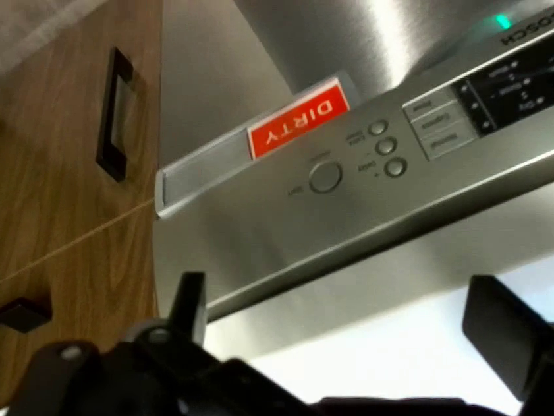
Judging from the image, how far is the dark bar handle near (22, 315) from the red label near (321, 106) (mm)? roughly 319 mm
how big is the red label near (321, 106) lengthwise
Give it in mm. I'd put the red label near (321, 106) at 78 mm.
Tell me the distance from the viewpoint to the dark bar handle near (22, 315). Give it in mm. About 440 mm.
